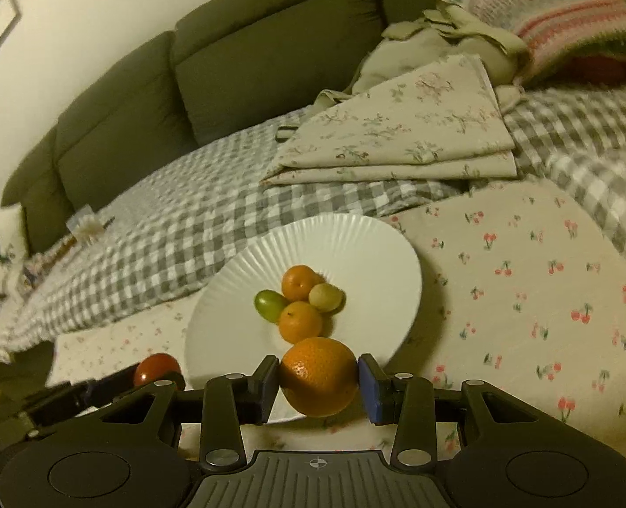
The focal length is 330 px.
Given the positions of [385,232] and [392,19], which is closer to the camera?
[385,232]

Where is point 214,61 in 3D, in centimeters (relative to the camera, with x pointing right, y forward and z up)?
(-26.1, 73.5, 51.8)

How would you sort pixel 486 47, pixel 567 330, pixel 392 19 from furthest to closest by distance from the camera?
pixel 392 19 → pixel 486 47 → pixel 567 330

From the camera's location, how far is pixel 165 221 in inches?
17.86

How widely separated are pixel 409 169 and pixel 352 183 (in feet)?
0.219

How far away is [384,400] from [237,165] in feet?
1.689

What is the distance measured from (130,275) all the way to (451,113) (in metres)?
0.492

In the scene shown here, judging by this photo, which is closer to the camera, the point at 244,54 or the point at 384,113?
the point at 384,113

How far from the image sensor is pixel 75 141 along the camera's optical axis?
87.4 centimetres

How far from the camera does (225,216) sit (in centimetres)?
40.5

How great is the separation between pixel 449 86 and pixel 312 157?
220mm

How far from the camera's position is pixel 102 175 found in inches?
34.73

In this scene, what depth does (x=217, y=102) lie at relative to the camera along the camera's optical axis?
0.769 meters

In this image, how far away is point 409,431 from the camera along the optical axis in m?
0.063

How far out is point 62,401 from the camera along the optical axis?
0.486 feet

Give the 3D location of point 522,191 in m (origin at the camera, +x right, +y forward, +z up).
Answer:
(0.199, 0.264, 0.064)

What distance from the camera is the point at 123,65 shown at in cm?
80.1

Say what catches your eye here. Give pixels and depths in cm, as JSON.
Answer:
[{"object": "cherry-print cloth", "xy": [516, 287], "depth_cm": 21.3}, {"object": "tomato", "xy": [157, 368], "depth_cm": 18.9}]
